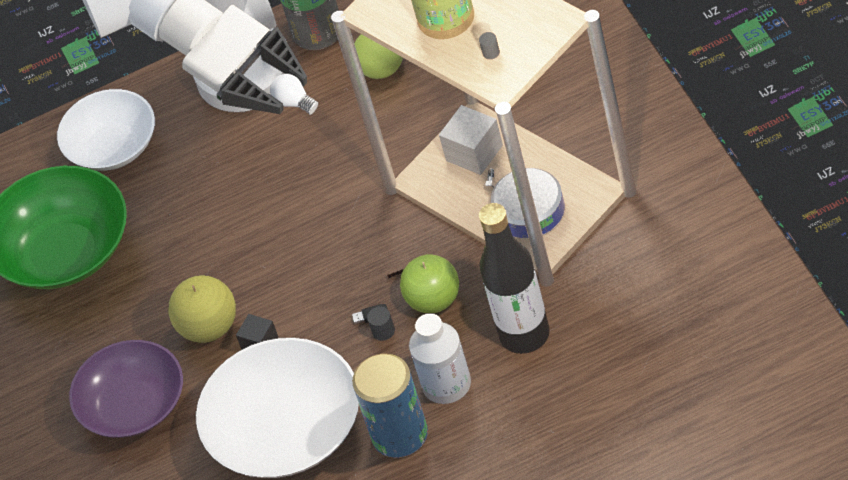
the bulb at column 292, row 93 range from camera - 12.2 ft
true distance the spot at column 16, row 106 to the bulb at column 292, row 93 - 5.0 ft
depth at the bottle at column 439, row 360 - 12.6 ft
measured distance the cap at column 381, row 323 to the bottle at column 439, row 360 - 0.4 ft
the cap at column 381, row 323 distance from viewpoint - 12.9 ft
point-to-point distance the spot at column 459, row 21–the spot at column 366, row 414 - 1.5 ft
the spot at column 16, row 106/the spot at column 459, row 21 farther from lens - the spot at column 16, row 106
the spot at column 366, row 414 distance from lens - 12.5 ft
